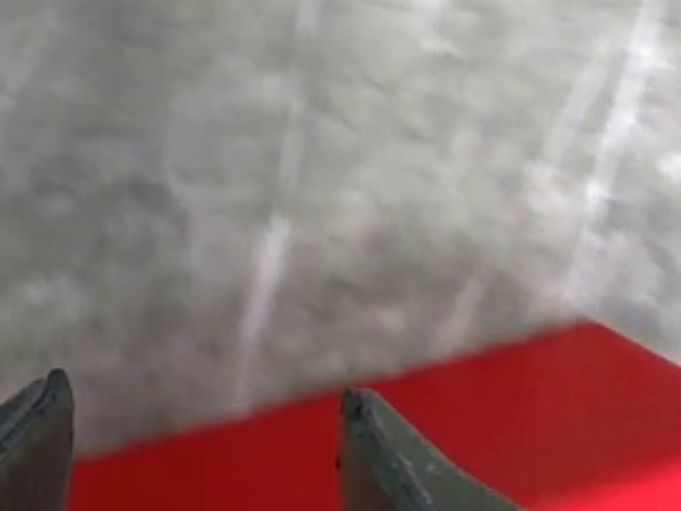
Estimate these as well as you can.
Looking through the camera, the point at 557,472 is about twenty-one centimetres away.
The vector from the point at 56,472 to the point at 549,106 has a length of sixteen centimetres.
Measured point to point, the point at 284,286 and the point at 627,46 are eleven centimetres apart.
The estimated depth of the point at 43,209 from the camera is nineteen centimetres.
The distance separating the point at 522,176 and the point at 557,472 is roughly eight centimetres.
